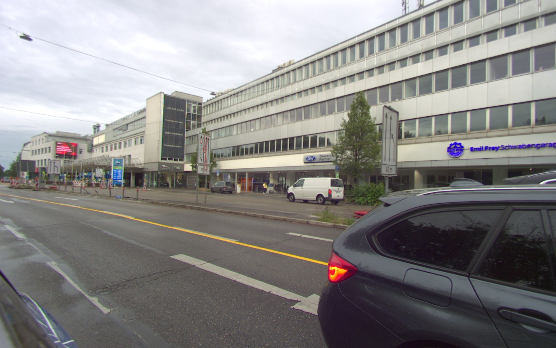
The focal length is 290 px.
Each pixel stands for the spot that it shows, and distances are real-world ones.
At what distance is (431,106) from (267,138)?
70.5 ft

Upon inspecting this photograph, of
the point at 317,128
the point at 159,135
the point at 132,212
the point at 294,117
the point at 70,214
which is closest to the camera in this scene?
the point at 70,214

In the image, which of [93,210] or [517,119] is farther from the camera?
[517,119]

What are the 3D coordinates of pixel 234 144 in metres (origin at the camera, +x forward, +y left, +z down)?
(46.57, 6.33, -4.44)

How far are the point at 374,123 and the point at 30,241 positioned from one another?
23989 millimetres

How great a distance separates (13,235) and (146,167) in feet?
194

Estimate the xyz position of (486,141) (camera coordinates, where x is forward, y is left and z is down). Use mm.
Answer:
(20590, -15196, -2159)

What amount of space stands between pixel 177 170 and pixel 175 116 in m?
11.0

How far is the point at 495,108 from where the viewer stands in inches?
838

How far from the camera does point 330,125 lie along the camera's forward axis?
1245 inches

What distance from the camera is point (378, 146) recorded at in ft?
82.3

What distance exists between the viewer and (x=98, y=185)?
2182 inches

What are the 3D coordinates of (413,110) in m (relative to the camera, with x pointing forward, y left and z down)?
(24.69, -11.97, -5.20)

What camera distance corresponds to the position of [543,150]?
18278 millimetres

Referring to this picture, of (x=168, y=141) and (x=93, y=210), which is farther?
(x=168, y=141)

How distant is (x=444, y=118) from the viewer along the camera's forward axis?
2471 cm

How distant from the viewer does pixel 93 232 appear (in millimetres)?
7922

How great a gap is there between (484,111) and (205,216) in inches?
946

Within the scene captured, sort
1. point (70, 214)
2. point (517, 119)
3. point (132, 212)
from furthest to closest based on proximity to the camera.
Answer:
point (517, 119), point (132, 212), point (70, 214)

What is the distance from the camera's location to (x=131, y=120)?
71.6 metres

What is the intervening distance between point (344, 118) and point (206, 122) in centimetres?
3985

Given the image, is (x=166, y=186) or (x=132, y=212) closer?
(x=132, y=212)

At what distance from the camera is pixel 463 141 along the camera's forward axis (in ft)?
71.3
